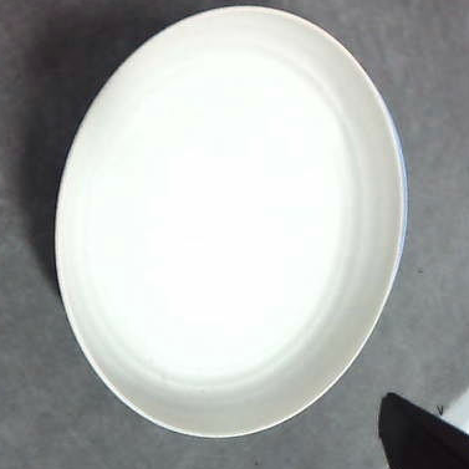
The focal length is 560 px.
Are you pointing at the white plate located at (234, 220) closely enough that the miss is under 2cm? no
Advance the TCP 26cm along its approach direction: would it remain short of the white plate located at (234, 220)? no
